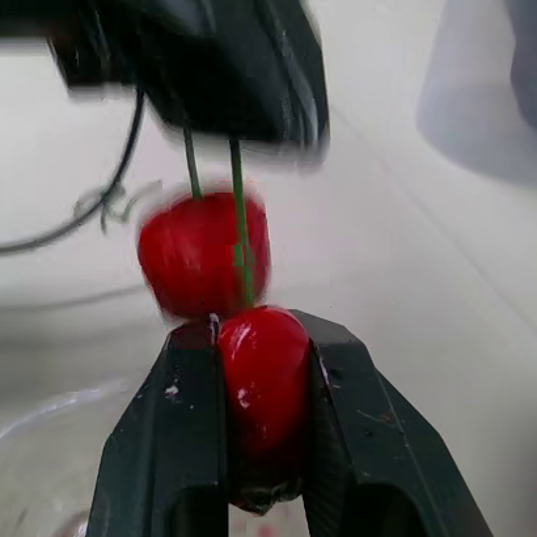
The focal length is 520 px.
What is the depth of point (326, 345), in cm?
7.7
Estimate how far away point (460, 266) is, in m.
0.346
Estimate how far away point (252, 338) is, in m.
0.074
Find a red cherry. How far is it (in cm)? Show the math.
Location: (263, 345)
Edges: (260, 307), (278, 500)
Size in pixels = √((278 - 260)² + (500 - 307)²) = 194 px
Physical size ≈ 2.8 cm
Depth = focal length · physical size / size in pixels = 520 · 2.8 / 194 = 7.5 cm
